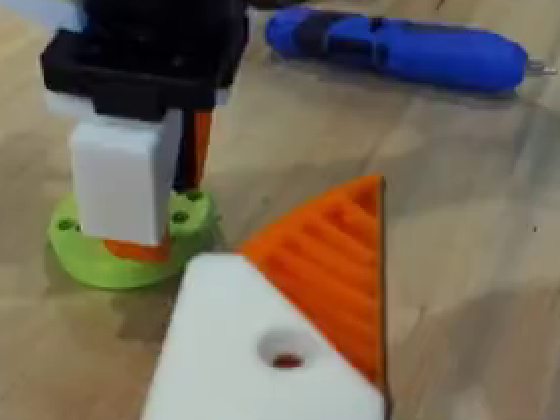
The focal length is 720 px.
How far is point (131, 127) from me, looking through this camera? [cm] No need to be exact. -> 30
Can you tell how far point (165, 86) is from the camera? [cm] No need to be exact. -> 27
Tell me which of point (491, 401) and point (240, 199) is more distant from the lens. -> point (240, 199)
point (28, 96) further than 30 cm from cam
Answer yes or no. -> yes
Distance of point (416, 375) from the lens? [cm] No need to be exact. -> 34
